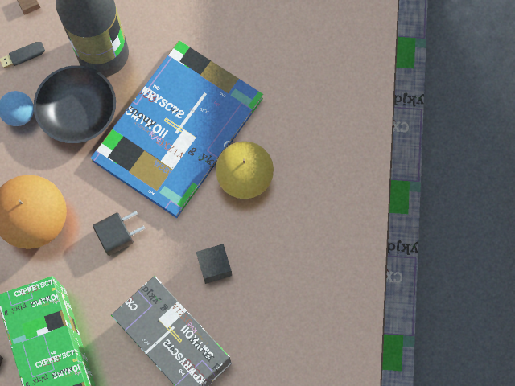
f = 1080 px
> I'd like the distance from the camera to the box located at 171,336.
around 1.10 m
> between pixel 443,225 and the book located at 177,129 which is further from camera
pixel 443,225
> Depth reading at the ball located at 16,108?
around 1.19 m
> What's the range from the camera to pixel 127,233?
around 1.17 m
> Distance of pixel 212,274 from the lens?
around 1.15 m
